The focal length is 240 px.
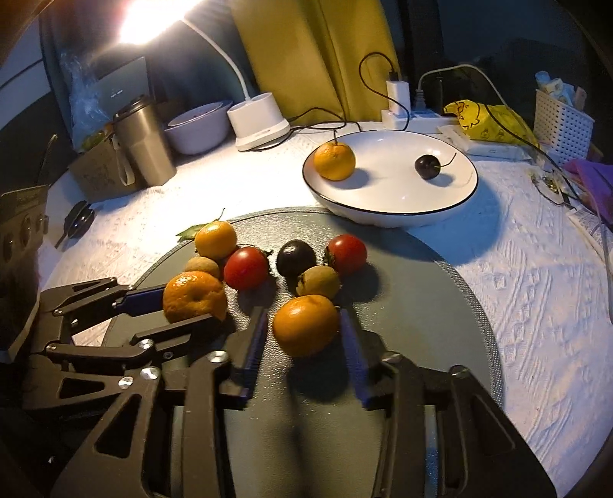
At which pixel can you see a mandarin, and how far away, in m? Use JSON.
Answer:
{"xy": [333, 161], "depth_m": 0.222}

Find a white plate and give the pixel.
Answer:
(452, 199)

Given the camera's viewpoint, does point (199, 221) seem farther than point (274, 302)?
Yes

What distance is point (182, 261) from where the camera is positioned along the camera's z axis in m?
0.210

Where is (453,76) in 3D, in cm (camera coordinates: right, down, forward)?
(23.7, -27.4, 23.7)

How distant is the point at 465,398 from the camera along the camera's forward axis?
0.162ft

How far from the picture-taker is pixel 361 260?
14.8 cm

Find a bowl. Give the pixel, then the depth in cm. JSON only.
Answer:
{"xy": [199, 128], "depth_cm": 36.1}

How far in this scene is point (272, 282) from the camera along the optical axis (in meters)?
0.171

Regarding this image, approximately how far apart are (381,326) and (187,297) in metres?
0.118

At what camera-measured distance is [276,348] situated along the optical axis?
0.136 m

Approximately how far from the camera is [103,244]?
0.277 meters

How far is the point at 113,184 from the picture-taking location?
35.6 cm

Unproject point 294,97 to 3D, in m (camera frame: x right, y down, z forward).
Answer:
(-0.016, -0.292, 0.382)

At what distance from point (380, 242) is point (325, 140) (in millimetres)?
241

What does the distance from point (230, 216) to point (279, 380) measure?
181mm

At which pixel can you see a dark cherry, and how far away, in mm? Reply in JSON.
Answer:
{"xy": [427, 167], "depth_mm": 203}

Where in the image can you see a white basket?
[561,123]

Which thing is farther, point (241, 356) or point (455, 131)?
point (455, 131)

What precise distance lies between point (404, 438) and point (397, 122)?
382 millimetres

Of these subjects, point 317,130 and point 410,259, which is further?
point 317,130

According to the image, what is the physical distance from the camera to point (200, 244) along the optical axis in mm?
182

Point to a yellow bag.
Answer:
[487, 115]
